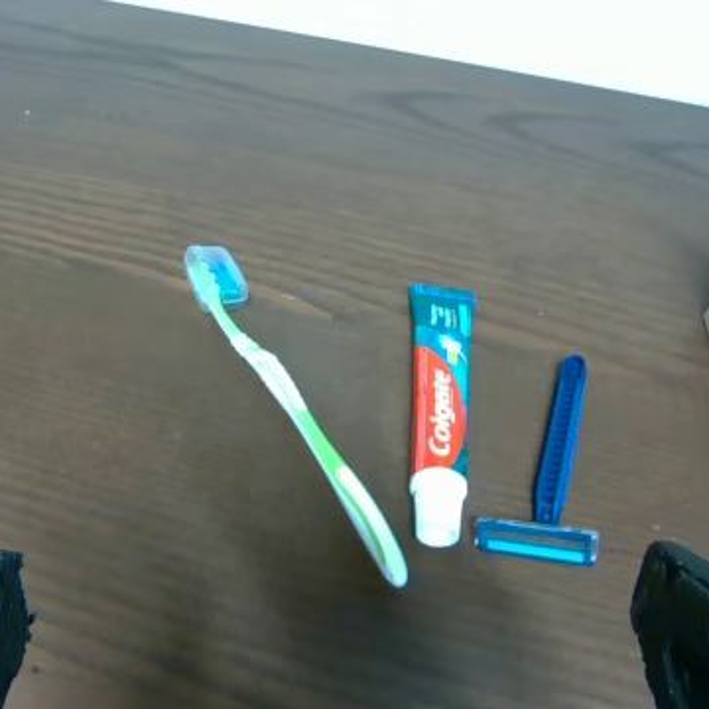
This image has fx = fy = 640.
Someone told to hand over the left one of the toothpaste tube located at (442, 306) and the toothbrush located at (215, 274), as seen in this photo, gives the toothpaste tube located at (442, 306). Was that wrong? yes
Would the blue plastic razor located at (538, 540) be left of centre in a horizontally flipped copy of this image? yes
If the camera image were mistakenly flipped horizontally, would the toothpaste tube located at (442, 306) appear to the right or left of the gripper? left
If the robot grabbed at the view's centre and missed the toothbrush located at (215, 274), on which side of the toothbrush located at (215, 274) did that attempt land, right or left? right
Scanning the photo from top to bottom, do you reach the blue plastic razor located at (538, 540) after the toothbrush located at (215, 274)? yes
